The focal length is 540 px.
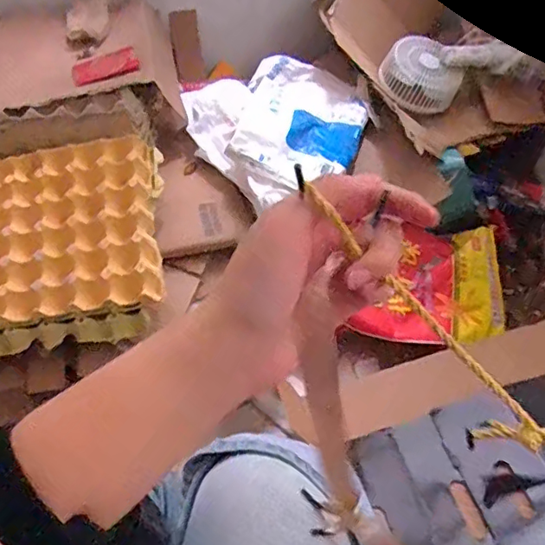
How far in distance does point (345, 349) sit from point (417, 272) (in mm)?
206

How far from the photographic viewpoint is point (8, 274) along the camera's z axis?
2.596ft

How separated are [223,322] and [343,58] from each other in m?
0.96

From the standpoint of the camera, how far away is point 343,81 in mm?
1104

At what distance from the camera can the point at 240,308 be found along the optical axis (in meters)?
0.26

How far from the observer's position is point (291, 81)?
1.09 metres

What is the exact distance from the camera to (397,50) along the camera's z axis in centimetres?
106.6

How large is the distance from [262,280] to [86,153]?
0.71 meters

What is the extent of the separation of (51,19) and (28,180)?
1.039 feet

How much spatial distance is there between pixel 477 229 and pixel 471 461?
47.2 cm

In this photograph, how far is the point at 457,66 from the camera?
106.1 centimetres

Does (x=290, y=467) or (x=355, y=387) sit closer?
(x=290, y=467)

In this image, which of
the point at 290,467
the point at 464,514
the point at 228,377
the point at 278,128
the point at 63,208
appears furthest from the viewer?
the point at 278,128

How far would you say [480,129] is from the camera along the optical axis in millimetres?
1075

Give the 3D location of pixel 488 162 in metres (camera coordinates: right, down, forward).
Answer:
(0.423, -0.216, 1.054)

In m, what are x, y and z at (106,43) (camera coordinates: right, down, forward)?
(-0.305, -0.422, 0.991)

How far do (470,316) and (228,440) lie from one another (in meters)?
0.69

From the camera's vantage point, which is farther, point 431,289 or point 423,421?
point 431,289

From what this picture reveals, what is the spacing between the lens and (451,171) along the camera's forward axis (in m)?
1.04

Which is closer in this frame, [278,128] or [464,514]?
[464,514]

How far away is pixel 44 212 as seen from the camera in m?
0.83

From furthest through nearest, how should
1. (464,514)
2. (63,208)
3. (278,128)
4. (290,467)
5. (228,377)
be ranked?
(278,128) → (63,208) → (464,514) → (290,467) → (228,377)

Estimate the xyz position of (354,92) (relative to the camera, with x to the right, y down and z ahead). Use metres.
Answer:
(0.166, -0.364, 1.091)
